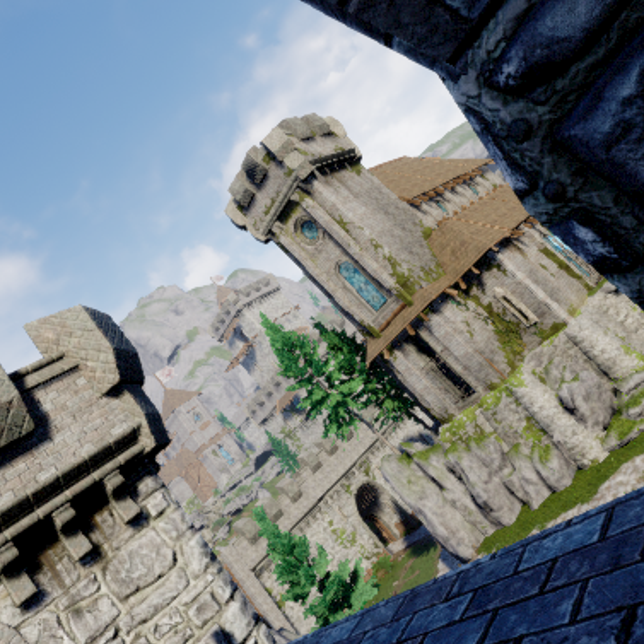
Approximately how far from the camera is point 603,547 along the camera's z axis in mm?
2272

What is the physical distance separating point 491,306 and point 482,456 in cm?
844

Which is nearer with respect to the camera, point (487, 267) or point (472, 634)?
point (472, 634)

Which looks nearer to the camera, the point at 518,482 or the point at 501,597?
the point at 501,597

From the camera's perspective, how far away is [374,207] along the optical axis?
35.3 meters

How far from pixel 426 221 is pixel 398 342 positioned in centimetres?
892

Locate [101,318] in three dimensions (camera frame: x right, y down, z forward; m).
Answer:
(-4.72, -0.11, 11.20)

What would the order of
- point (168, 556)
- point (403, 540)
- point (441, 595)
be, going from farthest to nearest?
point (403, 540) → point (168, 556) → point (441, 595)

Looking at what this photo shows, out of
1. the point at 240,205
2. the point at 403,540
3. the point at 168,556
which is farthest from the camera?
the point at 403,540

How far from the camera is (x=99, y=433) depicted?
32.8 feet

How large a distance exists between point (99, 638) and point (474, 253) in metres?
28.3

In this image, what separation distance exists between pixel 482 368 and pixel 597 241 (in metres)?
31.7

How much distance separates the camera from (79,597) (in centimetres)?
891

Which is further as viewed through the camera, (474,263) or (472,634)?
(474,263)

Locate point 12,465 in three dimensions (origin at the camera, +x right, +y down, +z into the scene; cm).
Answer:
(-521, 237, 893)

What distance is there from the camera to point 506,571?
2714mm

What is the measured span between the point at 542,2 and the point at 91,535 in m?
10.3

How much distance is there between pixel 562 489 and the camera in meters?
29.7

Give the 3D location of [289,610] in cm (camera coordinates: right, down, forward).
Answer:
(-314, 2359, 4887)

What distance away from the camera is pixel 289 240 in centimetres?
3633

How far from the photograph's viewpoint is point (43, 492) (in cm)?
899

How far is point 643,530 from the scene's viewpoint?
7.13 feet

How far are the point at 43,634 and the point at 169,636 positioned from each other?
1974 mm
